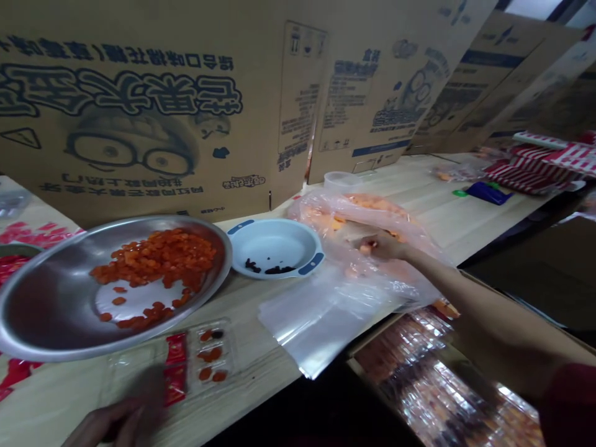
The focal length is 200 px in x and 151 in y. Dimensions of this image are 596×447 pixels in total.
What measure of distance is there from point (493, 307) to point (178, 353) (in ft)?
1.643

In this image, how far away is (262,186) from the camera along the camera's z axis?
22.61 inches

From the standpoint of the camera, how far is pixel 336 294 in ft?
1.470

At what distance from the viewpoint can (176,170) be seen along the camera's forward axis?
43.0cm

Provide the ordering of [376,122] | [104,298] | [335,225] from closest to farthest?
[104,298] < [335,225] < [376,122]

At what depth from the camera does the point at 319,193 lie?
54.1cm

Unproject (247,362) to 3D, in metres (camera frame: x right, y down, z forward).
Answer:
(-0.088, 0.322, 0.336)

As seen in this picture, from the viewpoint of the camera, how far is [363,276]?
465 mm

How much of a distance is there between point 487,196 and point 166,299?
1.294 meters

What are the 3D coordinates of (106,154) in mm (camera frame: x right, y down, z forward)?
(-347, -164, 349)

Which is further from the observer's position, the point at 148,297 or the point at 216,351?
the point at 148,297

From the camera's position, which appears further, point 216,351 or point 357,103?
point 357,103

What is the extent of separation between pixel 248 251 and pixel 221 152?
1.057 feet

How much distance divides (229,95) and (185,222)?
1.218 feet

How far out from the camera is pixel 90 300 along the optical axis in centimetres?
39.4

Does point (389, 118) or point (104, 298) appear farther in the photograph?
point (389, 118)

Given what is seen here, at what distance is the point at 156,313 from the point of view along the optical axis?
37.9 centimetres

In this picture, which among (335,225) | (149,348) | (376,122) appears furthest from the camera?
(376,122)

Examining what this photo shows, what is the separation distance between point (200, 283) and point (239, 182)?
13.64 inches

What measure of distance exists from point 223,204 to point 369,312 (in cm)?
52.2

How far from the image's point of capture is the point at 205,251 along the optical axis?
0.486m

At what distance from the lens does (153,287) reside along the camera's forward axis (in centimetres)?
43.9

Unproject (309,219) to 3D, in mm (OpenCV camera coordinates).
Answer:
(33, -14, 566)
